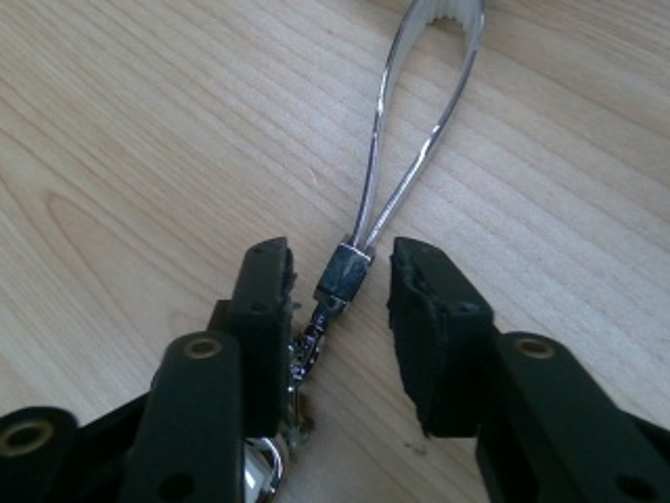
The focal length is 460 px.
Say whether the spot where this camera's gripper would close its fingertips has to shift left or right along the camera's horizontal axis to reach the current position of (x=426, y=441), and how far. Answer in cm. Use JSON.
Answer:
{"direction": "right", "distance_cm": 2.2}

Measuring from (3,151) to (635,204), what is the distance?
0.189 metres

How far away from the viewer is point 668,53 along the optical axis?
0.123m

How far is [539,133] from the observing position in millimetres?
124

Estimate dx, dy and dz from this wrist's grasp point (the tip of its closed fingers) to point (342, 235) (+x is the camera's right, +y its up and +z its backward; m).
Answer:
(0.001, 0.011, -0.014)

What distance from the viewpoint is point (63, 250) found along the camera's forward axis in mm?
136

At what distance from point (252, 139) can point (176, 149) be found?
24 millimetres

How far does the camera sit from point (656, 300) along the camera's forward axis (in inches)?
4.54

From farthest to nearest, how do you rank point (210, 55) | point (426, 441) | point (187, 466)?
point (210, 55) → point (426, 441) → point (187, 466)

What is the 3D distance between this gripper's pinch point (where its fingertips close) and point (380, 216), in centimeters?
2.2

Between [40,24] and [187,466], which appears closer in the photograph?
[187,466]

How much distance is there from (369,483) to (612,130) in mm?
110

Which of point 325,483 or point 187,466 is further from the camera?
point 325,483

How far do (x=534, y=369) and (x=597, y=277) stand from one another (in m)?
0.064

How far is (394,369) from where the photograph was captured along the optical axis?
0.395 ft

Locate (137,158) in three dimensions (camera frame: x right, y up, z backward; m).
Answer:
(-0.062, 0.029, -0.137)

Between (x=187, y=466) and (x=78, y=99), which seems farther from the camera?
(x=78, y=99)

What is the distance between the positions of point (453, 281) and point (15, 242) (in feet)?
0.446

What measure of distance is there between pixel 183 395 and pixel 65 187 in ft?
0.363

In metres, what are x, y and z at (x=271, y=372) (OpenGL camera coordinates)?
(-0.011, -0.020, -0.075)

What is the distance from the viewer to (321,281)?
0.120 meters

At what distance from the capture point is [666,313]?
0.376 feet

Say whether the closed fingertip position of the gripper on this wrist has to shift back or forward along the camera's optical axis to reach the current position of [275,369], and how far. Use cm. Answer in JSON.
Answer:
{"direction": "back", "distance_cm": 3.7}

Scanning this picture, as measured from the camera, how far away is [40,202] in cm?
14.0

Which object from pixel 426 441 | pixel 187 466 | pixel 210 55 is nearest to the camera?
pixel 187 466

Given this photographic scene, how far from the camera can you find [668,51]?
123mm

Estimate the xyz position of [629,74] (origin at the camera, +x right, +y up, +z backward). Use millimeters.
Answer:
(76, 46, -123)
